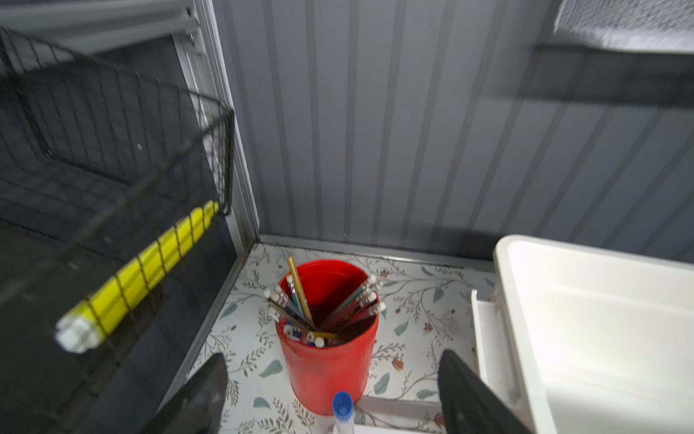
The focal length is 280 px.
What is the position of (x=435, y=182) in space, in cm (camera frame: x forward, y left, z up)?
(47.2, -14.8, 5.5)

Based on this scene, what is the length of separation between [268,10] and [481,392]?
1.393ft

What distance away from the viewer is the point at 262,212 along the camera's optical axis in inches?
22.15

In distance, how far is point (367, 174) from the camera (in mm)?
479

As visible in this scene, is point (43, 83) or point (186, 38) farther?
point (186, 38)

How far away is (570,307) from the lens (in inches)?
13.95

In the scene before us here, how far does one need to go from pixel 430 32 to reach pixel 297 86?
0.624 feet

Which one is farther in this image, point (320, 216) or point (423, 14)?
point (320, 216)

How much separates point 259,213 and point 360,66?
33.4 centimetres

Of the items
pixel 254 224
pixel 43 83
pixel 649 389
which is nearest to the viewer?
pixel 43 83

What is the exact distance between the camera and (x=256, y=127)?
0.449 m

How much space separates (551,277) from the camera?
1.111 feet

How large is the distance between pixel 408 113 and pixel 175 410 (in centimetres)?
41.2

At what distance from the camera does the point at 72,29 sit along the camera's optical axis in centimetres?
20.3

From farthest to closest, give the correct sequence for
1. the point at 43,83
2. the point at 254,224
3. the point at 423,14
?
the point at 254,224 → the point at 423,14 → the point at 43,83

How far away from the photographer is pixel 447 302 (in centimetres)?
46.4

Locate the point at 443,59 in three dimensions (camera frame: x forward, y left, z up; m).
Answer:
(0.361, -0.125, 0.192)

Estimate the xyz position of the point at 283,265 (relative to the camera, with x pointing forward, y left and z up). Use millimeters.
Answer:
(510, 119, -84)

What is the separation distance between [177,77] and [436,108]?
361 millimetres

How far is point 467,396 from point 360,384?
286mm

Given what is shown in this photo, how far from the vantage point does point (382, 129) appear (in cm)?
42.7

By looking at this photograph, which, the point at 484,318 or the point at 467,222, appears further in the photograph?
the point at 467,222

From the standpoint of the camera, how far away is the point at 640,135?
1.285ft
